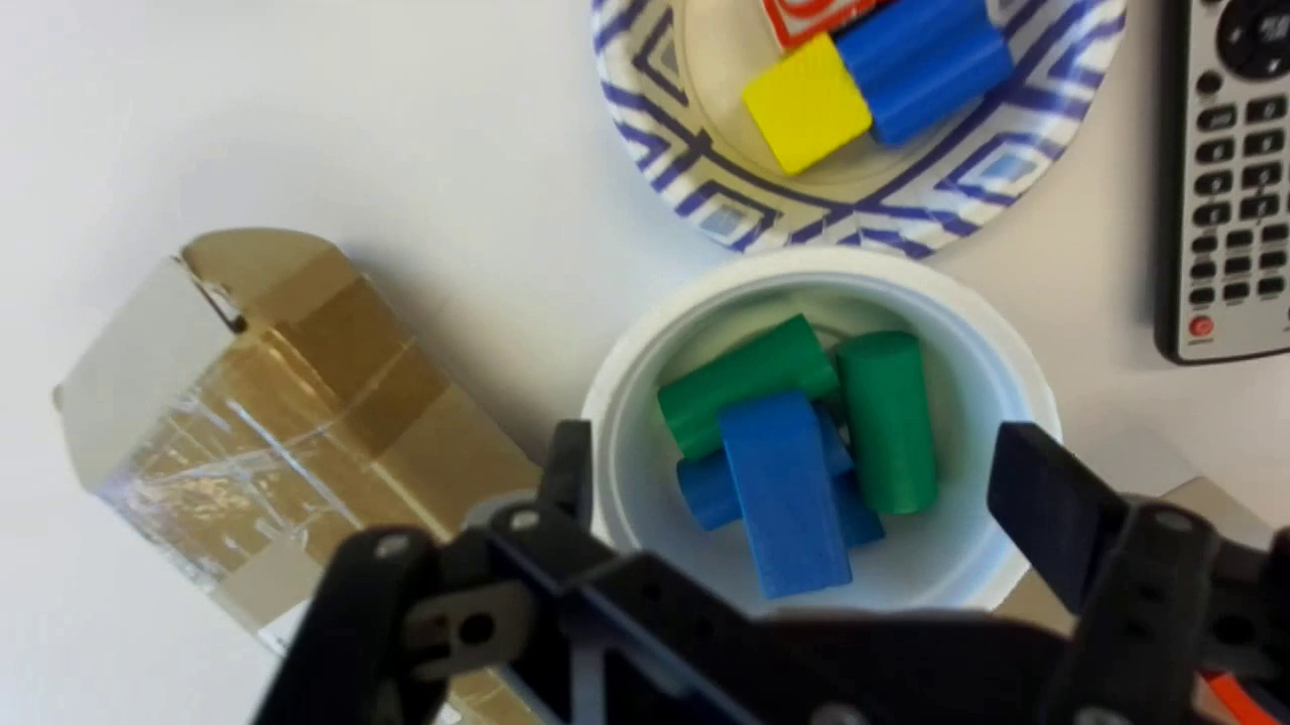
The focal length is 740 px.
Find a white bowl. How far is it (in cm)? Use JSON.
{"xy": [947, 562], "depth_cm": 27.2}
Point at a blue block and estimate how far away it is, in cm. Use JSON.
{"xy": [772, 441], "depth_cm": 25.1}
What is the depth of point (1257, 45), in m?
0.23
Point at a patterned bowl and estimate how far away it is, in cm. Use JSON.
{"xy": [902, 199], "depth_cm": 25.6}
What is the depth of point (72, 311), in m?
0.31
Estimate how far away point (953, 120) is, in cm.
25.1
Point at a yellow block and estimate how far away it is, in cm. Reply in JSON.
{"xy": [803, 99], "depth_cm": 23.5}
